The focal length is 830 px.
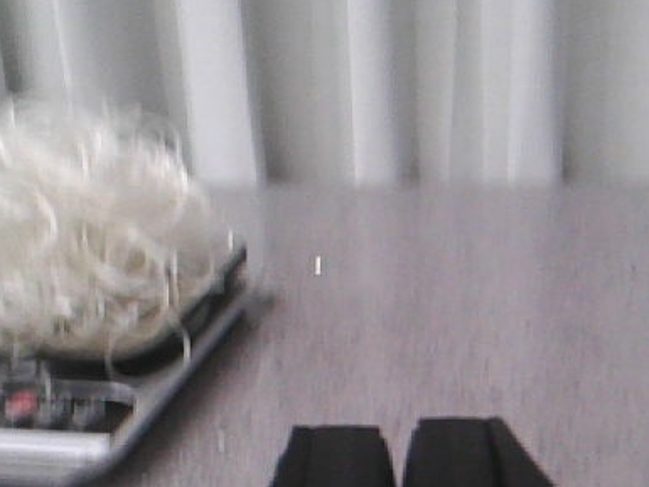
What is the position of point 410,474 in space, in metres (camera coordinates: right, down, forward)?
(0.010, 0.027, 0.095)

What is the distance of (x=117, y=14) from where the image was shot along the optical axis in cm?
77.4

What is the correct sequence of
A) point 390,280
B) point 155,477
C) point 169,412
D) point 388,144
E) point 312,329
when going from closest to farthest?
point 155,477
point 169,412
point 312,329
point 390,280
point 388,144

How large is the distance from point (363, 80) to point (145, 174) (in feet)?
1.18

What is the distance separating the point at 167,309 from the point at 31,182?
0.08 m

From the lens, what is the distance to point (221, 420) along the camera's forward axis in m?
0.37

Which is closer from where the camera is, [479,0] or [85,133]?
[85,133]

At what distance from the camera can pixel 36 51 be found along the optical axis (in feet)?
2.63

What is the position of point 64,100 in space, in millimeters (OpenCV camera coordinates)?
(-243, -134, 804)

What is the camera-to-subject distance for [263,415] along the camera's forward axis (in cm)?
37.0

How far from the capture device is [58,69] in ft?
2.61

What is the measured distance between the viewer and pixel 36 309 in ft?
1.22

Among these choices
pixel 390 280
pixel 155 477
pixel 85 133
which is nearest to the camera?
pixel 155 477

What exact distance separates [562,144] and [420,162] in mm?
128

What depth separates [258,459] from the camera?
33.8cm

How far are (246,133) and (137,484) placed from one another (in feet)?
1.56

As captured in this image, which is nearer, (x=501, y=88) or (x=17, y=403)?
(x=17, y=403)

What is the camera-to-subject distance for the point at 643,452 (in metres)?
0.32

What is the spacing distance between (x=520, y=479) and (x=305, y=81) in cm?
70.3

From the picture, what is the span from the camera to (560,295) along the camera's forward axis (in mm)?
474

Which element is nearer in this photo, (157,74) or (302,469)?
(302,469)

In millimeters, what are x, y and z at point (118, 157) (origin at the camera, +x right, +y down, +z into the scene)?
(-99, -41, 411)

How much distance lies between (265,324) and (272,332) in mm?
12
